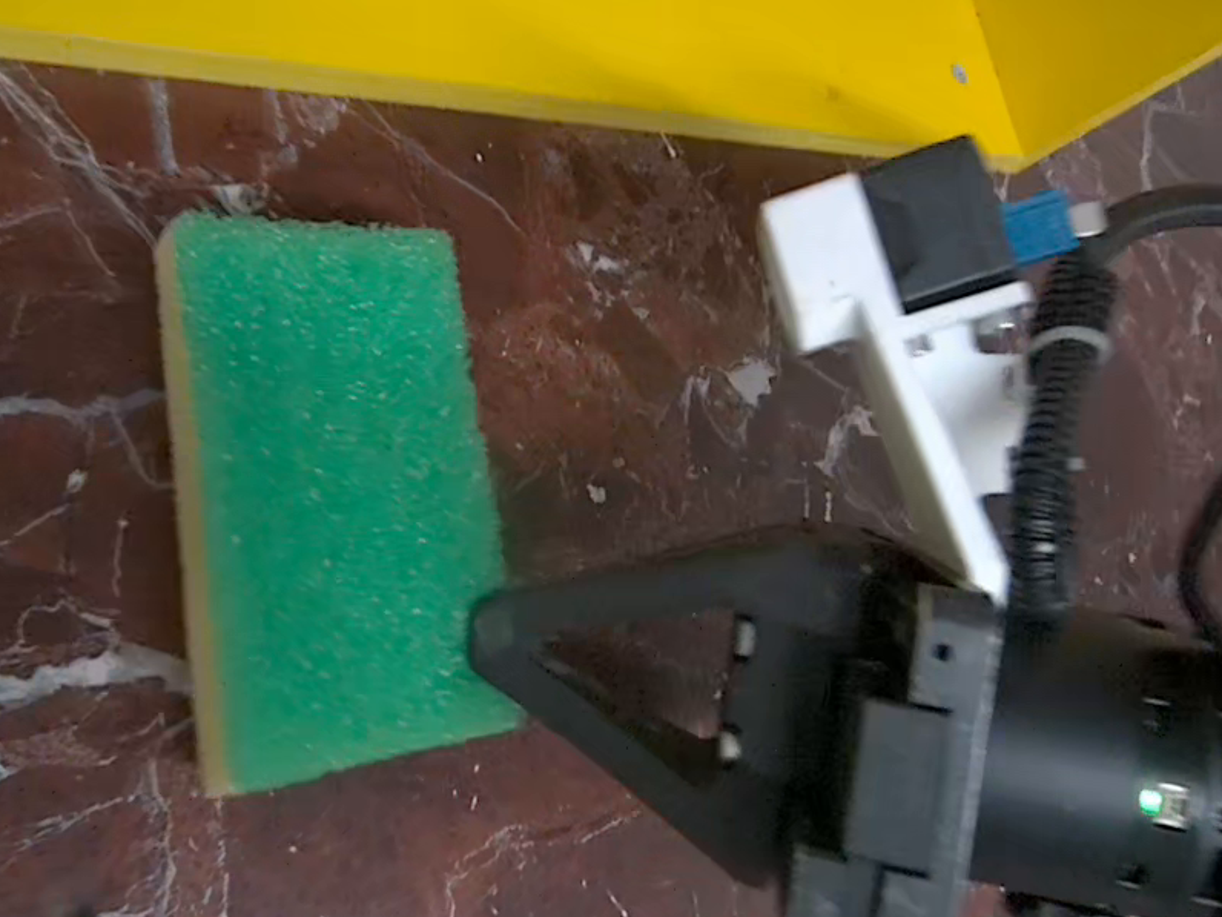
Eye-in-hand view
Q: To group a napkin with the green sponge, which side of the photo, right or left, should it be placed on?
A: Left.
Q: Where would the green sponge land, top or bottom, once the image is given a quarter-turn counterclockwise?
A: Bottom.
